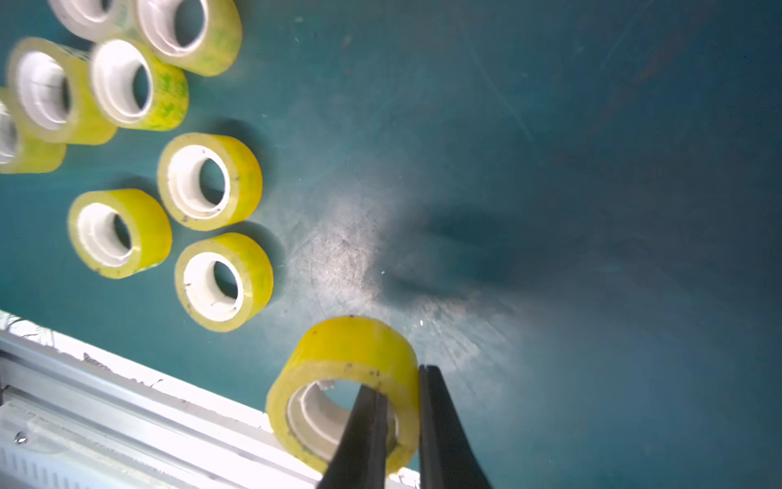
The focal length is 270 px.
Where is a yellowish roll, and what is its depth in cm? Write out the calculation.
Location: (221, 313)
Edges: (178, 297), (272, 268)
Size in pixels = √((272 - 178)² + (297 - 268)²) = 98 px
Physical size ≈ 5.0 cm
Distance = focal length · physical size / size in pixels = 270 · 5.0 / 98 = 13.8 cm
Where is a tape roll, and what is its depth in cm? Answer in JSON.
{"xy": [118, 260], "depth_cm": 15.4}
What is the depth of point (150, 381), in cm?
18.8
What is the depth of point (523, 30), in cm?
11.6
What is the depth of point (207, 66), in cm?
13.3
